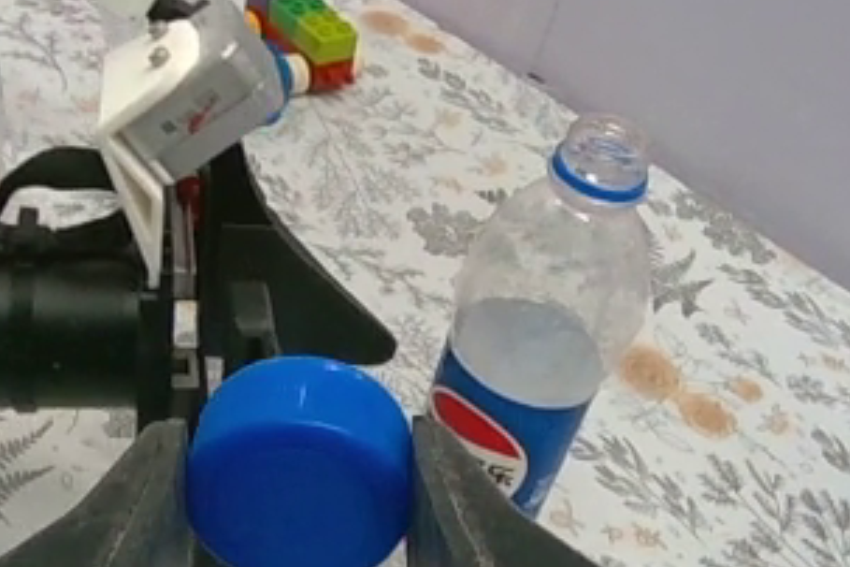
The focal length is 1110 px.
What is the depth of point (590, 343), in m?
0.367
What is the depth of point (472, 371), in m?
0.387
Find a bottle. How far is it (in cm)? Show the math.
Pixel: (551, 290)
Edge pixels: (468, 257), (627, 346)
Size in the image = sqrt((627 - 468)**2 + (346 - 257)**2) = 182 px
Physical size ~ 6.1 cm
Depth = focal length * physical size / size in the image = 1110 * 6.1 / 182 = 37.2 cm
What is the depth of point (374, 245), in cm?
66.2
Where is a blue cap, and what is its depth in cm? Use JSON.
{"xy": [301, 444], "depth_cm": 13.3}
